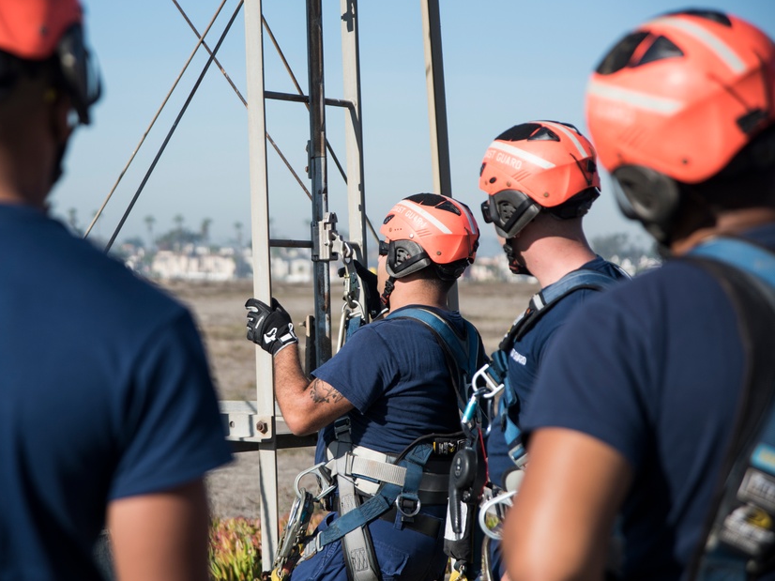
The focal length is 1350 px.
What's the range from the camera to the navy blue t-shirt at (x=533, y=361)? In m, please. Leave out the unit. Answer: 2.94
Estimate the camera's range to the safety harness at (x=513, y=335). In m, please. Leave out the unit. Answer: 2.97
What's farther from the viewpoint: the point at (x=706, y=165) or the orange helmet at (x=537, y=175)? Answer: orange helmet at (x=537, y=175)
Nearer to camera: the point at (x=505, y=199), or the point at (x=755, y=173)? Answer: point at (x=755, y=173)
